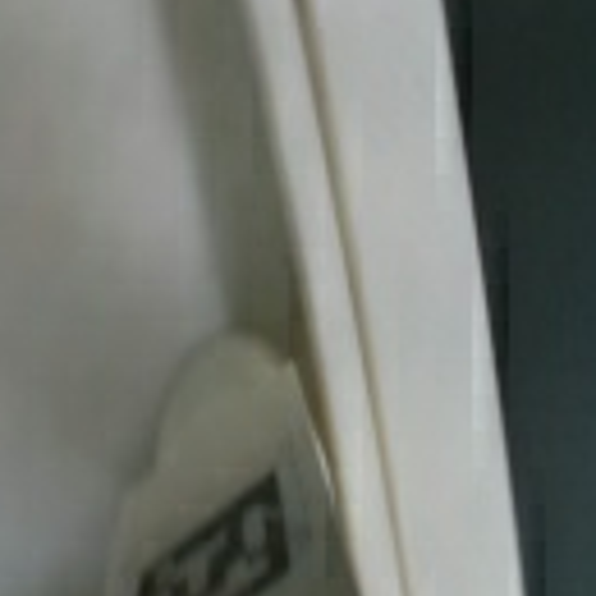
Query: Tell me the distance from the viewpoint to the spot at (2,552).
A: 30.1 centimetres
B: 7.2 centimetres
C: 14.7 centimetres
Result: C
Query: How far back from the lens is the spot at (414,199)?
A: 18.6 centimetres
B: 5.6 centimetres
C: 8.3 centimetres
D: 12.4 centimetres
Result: D
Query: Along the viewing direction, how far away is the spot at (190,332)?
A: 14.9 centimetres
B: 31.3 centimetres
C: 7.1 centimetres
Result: A
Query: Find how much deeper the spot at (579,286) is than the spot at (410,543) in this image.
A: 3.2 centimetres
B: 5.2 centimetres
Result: A
